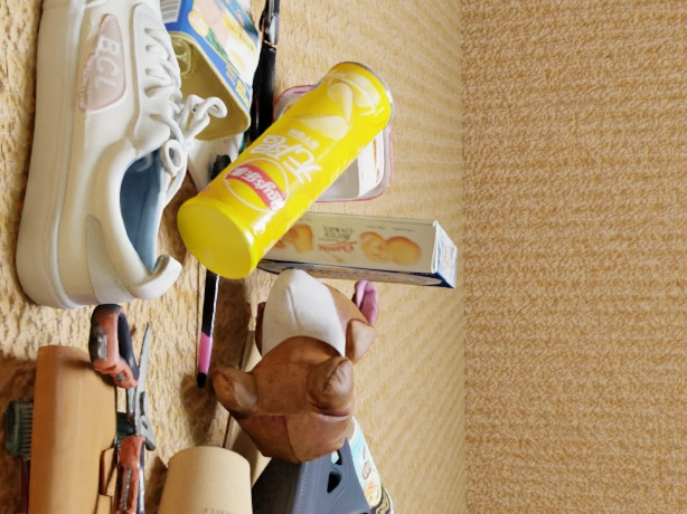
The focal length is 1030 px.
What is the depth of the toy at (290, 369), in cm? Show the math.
Edge pixels: (290, 270), (290, 462)
Real size across the view ≈ 15.9 cm
Size in the image = 462 - 270 = 192 px
Distance from the camera = focal length · real size / size in the image = 1030 · 15.9 / 192 = 85.3 cm
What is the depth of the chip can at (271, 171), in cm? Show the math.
Edge pixels: (378, 76), (195, 258)
Real size across the view ≈ 20.5 cm
Size in the image = √((378 - 195)² + (258 - 76)²) = 258 px
Distance from the camera = focal length · real size / size in the image = 1030 · 20.5 / 258 = 81.8 cm
